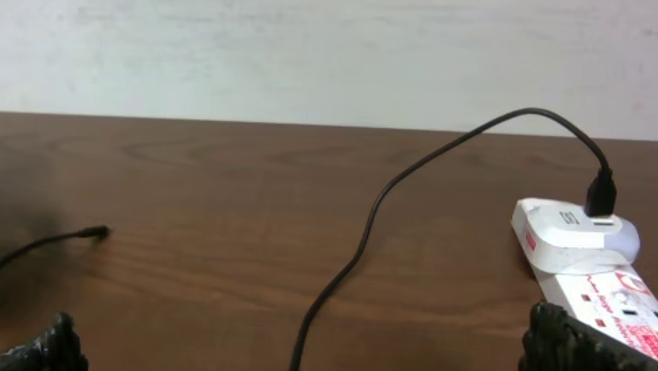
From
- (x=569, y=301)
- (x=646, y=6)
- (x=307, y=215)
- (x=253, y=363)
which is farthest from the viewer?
(x=646, y=6)

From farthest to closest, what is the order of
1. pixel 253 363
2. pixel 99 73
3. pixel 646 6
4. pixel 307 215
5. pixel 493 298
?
pixel 99 73
pixel 646 6
pixel 307 215
pixel 493 298
pixel 253 363

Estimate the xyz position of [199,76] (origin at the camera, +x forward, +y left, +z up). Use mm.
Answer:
(604, 178, 150)

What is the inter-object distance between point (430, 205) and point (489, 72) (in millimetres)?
218

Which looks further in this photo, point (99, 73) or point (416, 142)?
point (99, 73)

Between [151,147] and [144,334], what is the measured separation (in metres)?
0.317

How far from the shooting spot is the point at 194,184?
47.9 centimetres

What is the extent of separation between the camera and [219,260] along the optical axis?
372 mm

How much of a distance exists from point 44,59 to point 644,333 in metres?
0.742

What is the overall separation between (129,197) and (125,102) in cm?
23.9

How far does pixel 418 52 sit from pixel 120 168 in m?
0.387

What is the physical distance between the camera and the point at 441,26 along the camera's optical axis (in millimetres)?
544

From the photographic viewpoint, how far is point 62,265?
0.360 meters

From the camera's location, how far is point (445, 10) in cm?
53.6

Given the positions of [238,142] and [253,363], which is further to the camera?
[238,142]

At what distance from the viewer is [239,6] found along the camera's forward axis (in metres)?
0.555

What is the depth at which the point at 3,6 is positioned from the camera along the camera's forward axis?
1.911ft

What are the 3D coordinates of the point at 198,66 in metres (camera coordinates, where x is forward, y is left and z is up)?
(0.598, 0.178, 0.162)

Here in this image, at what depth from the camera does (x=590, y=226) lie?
33.1 cm

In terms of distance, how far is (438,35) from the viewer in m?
0.549

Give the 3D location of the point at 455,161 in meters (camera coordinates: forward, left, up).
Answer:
(0.532, -0.145, 0.028)

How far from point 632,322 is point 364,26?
410mm
